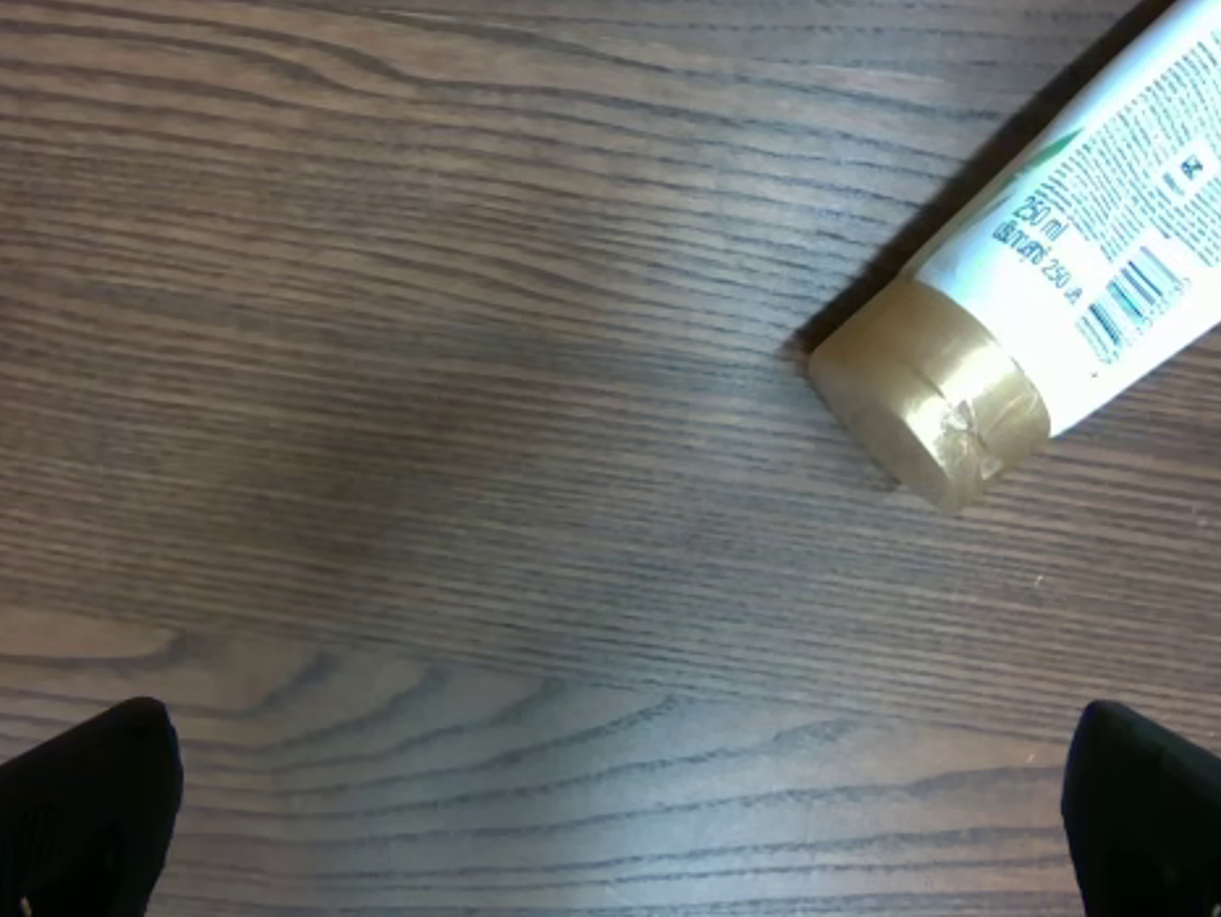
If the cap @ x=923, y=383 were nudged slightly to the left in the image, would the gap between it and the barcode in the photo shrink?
no
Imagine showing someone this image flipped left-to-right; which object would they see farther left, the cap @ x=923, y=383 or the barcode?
the barcode
